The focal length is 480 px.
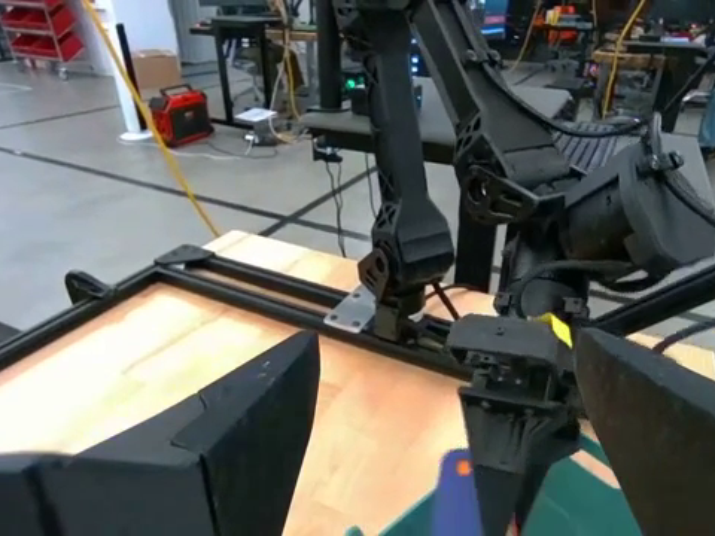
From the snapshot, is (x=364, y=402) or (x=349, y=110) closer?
(x=364, y=402)

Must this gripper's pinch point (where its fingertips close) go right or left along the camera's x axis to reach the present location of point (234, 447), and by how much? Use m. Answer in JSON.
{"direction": "left", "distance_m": 0.038}

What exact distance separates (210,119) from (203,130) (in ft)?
0.544

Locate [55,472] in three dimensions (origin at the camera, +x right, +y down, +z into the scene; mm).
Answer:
(-23, 16, 39)

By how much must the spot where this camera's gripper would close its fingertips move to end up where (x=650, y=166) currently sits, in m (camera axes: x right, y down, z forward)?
(0.148, -0.079, 0.154)

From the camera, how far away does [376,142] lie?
486mm

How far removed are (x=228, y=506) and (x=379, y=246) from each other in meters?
0.459

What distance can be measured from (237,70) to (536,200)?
515.7cm

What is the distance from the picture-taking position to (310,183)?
3637mm

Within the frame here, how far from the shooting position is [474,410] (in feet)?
0.903

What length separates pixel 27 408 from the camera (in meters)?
0.516

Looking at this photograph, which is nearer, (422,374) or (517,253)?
(517,253)

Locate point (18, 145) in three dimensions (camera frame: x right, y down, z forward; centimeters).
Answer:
(-291.1, -106.2, 445.6)

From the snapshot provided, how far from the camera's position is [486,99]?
1.189ft

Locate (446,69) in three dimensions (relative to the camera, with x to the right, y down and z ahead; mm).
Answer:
(70, -155, 371)

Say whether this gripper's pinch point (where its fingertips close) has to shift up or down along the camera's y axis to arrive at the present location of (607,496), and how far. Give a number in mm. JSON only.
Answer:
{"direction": "down", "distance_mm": 149}

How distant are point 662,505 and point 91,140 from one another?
5.248m

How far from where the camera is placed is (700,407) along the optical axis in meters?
0.064

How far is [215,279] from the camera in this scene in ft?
2.335

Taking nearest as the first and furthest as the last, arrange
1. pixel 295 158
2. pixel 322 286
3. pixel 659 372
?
pixel 659 372 → pixel 322 286 → pixel 295 158

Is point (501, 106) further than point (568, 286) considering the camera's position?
Yes

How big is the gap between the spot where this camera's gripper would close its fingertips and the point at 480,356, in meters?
0.148

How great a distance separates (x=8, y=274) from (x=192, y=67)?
3324 millimetres

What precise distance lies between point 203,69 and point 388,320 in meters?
5.280

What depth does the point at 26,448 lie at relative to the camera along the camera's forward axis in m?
0.471

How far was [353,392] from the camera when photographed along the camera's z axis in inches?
20.35

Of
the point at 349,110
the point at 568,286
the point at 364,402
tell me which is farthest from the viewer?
the point at 349,110
